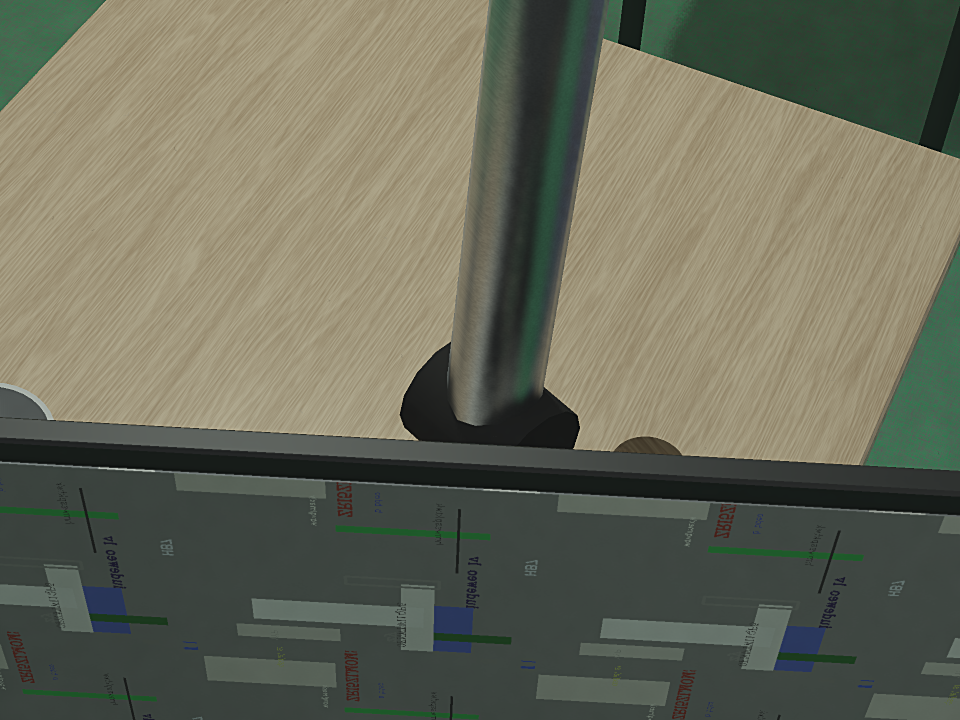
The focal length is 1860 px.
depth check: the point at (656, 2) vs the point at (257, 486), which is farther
The point at (656, 2).
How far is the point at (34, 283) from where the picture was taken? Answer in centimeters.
Approximately 115.8 cm.
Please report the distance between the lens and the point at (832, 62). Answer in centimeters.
Approximately 242.2 cm.
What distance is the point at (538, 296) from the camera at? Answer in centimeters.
Approximately 80.2 cm.
